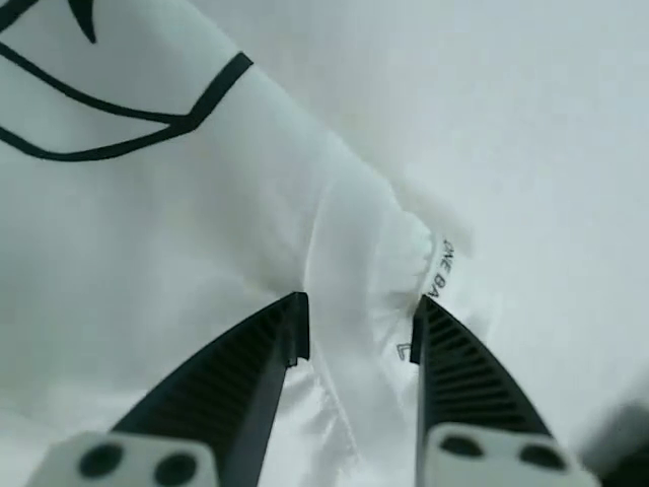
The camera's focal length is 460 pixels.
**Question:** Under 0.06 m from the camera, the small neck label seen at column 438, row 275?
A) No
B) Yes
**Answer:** A)

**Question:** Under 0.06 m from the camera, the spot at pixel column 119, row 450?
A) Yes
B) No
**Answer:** B)

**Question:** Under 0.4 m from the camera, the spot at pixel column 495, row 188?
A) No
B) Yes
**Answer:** B)

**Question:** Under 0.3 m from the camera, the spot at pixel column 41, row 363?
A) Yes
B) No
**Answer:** A)

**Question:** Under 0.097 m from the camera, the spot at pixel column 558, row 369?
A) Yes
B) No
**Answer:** B)

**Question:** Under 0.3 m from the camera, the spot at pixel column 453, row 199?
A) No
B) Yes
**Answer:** B)

